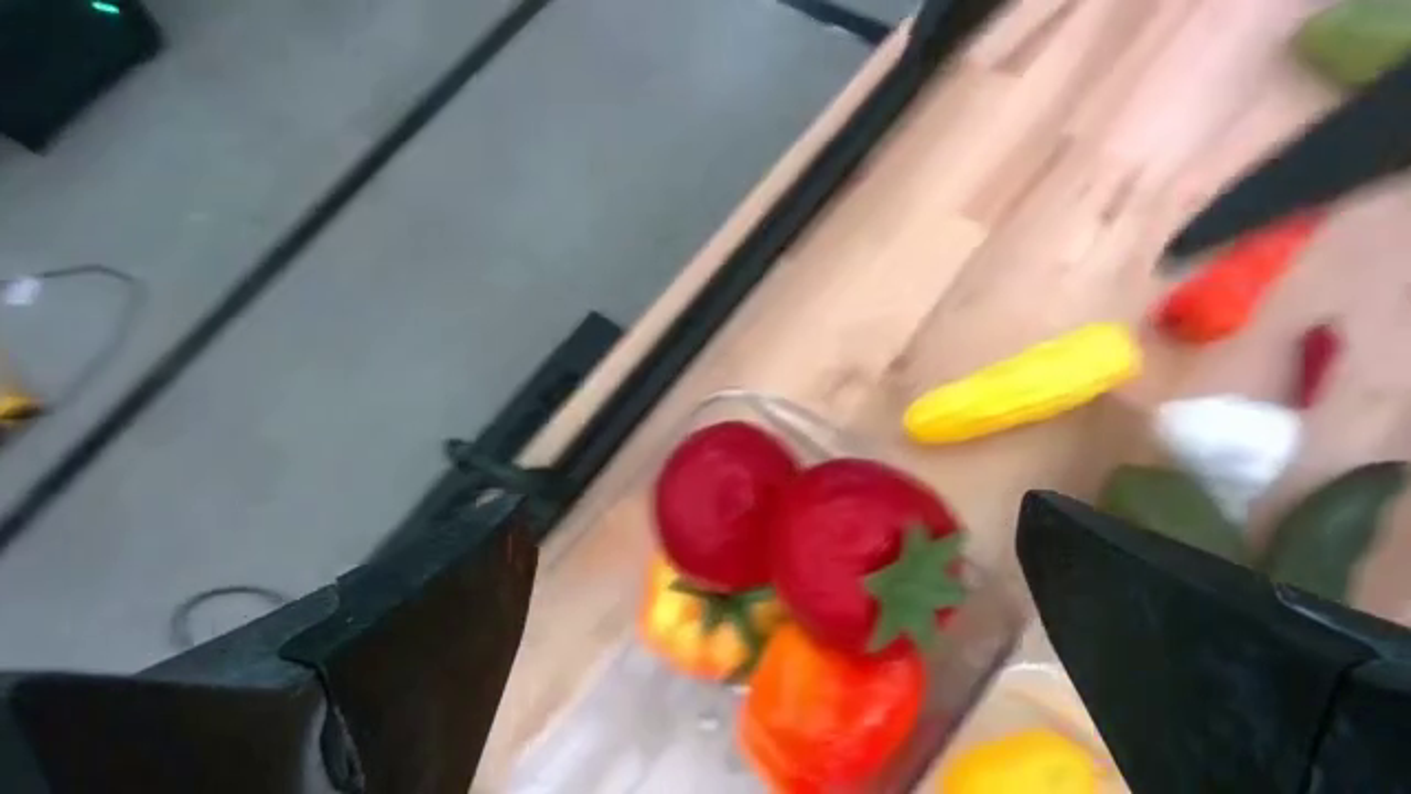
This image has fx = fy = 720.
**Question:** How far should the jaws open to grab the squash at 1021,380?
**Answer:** About 3.7 cm across.

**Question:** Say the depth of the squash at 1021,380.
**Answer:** The camera is 36.0 cm from the squash at 1021,380.

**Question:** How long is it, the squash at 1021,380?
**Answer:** Approximately 12.0 cm.

